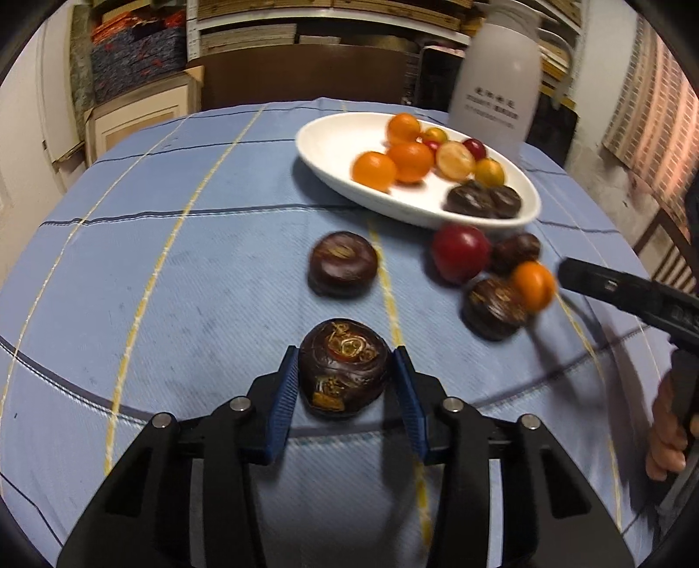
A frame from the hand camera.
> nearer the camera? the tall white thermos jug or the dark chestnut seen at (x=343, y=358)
dark chestnut
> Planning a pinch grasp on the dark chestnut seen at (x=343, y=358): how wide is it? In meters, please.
0.038
